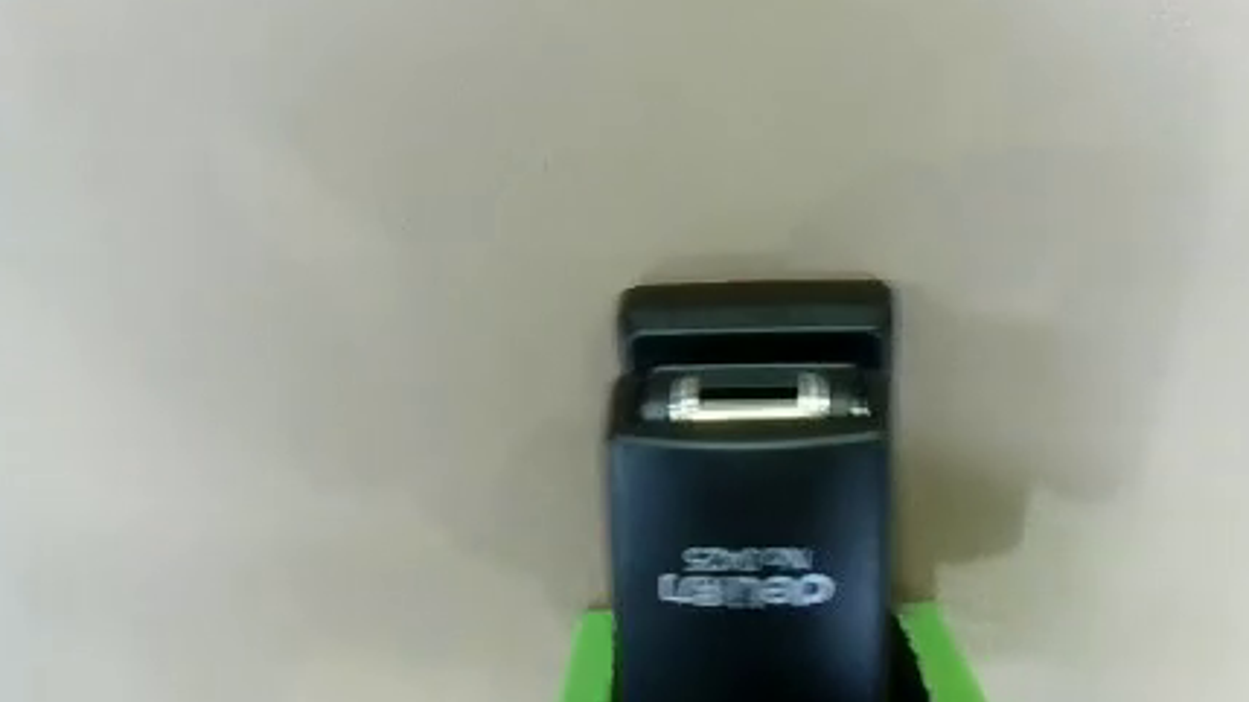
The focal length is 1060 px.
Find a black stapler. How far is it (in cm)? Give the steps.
Position in the image: (755, 598)
Edge pixels: (619, 649), (887, 651)
Apparent size = √((887 − 619)² + (651 − 649)²) = 268 px
Physical size ≈ 2.7 cm
Distance from the camera = focal length × physical size ÷ apparent size = 1060 × 2.7 ÷ 268 = 10.7 cm
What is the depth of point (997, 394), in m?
0.133
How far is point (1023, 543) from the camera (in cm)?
14.5
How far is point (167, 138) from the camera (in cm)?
12.6
